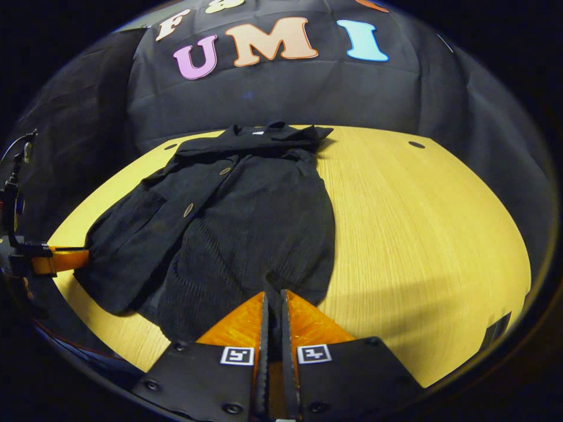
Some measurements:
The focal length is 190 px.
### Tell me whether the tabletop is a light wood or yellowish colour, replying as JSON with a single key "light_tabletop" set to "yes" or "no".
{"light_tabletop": "yes"}

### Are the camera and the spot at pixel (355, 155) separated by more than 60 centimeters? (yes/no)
No

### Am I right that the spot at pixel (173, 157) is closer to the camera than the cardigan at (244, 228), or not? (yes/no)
No

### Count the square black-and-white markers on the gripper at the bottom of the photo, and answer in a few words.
Two markers

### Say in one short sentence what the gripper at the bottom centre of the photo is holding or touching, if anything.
It appears to be pinching or touching the lower edge of the dark garment.

